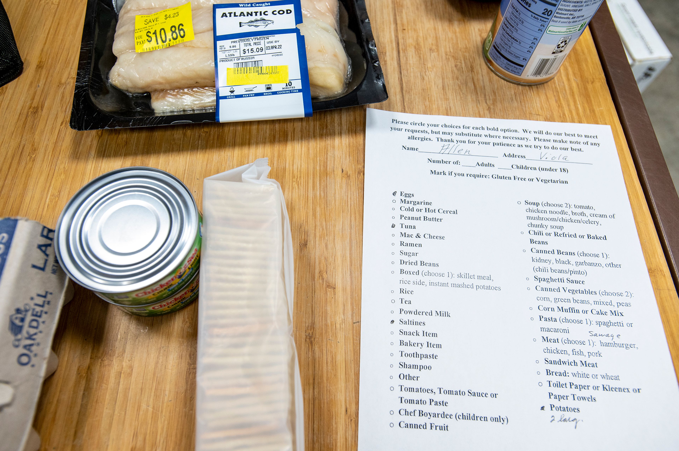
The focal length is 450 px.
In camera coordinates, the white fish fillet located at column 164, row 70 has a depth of 418 millimeters.
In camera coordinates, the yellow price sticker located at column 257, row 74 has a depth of 417 millimeters.
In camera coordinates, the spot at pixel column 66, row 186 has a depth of 407 millimeters.
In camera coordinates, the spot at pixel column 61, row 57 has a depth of 464 millimeters.
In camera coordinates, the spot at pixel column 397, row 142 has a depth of 429 millimeters.
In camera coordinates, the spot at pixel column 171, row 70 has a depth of 417 millimeters.
